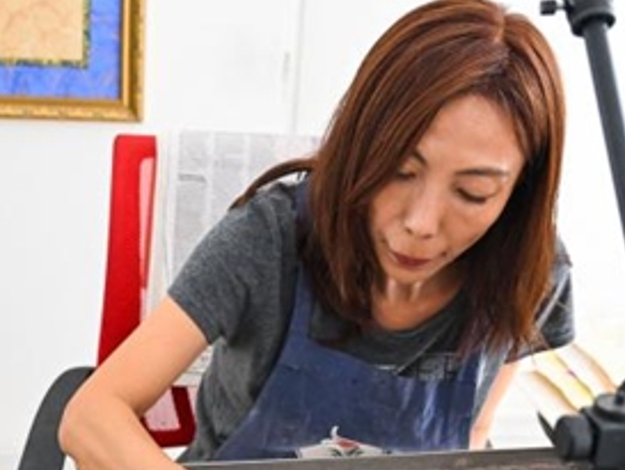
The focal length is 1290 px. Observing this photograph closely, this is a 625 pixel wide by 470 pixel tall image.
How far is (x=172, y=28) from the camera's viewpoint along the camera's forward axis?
95.6 inches

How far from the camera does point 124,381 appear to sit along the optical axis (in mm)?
1423

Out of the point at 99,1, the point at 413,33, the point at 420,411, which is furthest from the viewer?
the point at 99,1

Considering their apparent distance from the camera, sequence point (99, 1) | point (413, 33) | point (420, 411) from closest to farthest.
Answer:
point (413, 33) < point (420, 411) < point (99, 1)

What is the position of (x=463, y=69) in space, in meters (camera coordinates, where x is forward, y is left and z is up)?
(1.32, -0.15, 0.17)

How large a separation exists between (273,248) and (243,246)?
0.04 m

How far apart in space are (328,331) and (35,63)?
1078 mm

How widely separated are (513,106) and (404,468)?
0.39 metres

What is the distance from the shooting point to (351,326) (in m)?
1.57

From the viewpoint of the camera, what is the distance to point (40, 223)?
2.54 m

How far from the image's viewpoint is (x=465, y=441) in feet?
5.55

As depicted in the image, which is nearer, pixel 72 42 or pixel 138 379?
pixel 138 379

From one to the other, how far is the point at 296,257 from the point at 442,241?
0.72ft

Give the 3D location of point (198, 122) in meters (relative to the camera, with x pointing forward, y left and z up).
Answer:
(2.51, 0.22, 0.21)

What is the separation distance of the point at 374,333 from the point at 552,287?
25 centimetres

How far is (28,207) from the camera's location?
2.52 metres

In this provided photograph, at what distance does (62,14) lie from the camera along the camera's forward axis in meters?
2.38

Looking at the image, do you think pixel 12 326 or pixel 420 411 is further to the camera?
pixel 12 326

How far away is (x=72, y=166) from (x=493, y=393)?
1.10m

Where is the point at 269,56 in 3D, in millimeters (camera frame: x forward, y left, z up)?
(2464, 81, 335)

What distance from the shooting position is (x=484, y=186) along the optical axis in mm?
1355

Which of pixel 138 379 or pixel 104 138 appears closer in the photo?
pixel 138 379

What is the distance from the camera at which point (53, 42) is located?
2394mm
